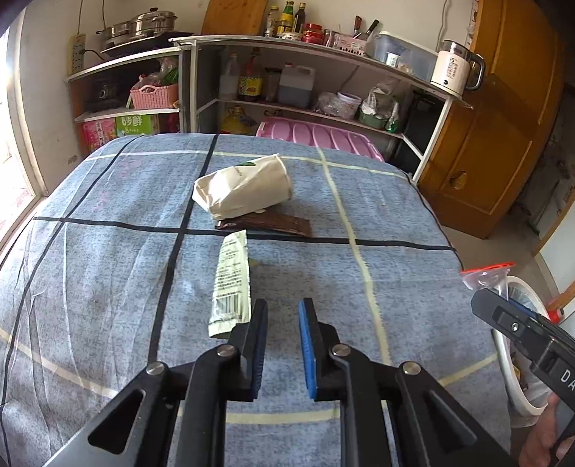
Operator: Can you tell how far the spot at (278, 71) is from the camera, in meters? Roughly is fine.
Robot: Roughly 0.92 meters.
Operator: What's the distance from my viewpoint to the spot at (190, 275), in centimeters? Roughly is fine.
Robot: Roughly 17 centimeters.
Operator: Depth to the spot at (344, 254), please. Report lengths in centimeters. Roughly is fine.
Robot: Roughly 22 centimeters.
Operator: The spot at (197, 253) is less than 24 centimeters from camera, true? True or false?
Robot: True.
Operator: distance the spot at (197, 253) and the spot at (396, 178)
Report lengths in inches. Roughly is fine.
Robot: Roughly 12 inches.
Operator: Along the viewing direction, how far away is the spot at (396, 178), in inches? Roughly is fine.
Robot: Roughly 14 inches.
